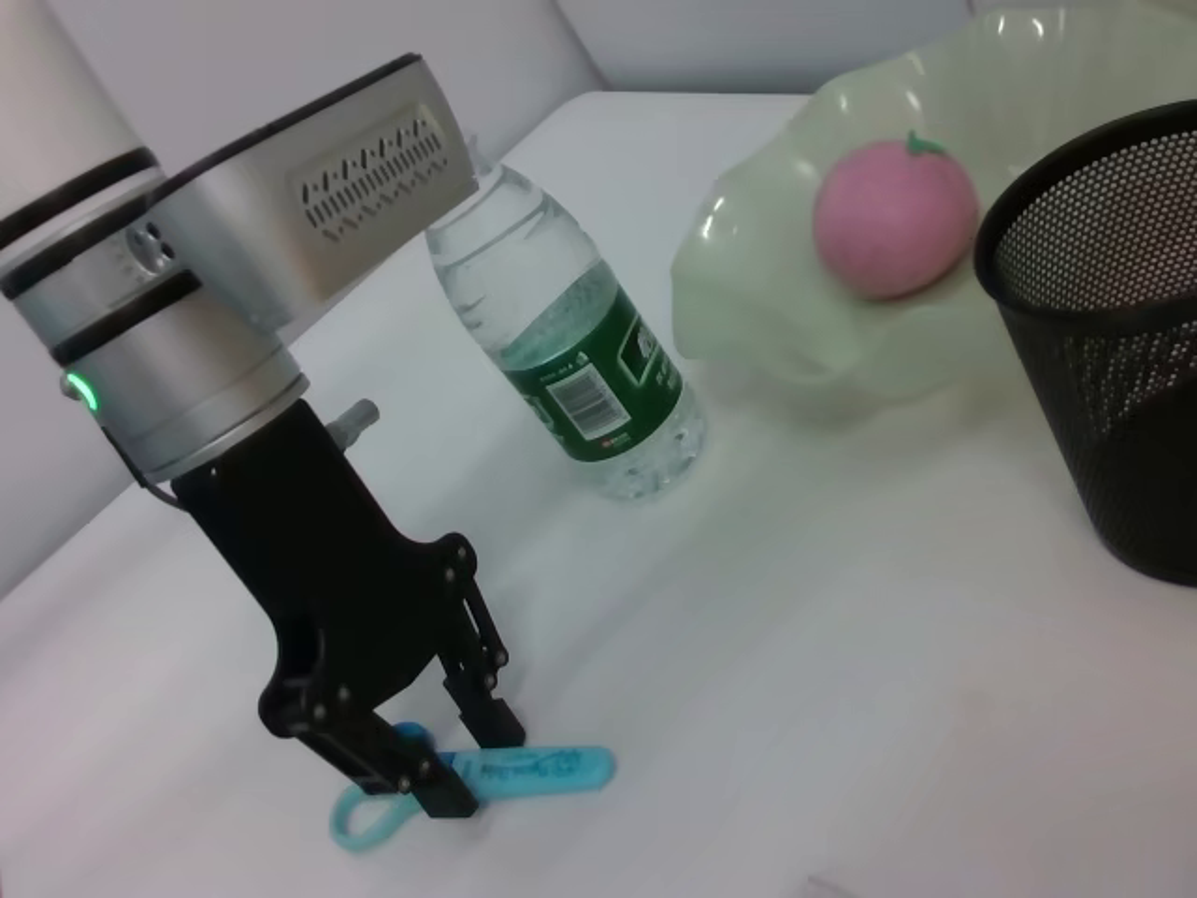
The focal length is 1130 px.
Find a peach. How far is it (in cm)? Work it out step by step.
Pixel: (894, 217)
Edge pixels: (833, 277), (953, 157)
Size in the image = √((953 - 833)² + (277 - 157)²) = 170 px
True size ≈ 6.5 cm
Distance from the camera = focal length · true size / size in the image = 1130 · 6.5 / 170 = 43.2 cm
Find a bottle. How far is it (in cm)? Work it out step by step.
Pixel: (569, 358)
Edge pixels: (501, 373), (618, 281)
Size in the image = √((618 - 501)² + (373 - 281)²) = 149 px
True size ≈ 5.8 cm
Distance from the camera = focal length · true size / size in the image = 1130 · 5.8 / 149 = 44.0 cm
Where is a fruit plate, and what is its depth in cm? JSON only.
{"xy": [767, 320], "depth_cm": 48.4}
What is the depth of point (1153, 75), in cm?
42.4
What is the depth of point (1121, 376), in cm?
27.1
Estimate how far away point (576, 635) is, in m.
0.439
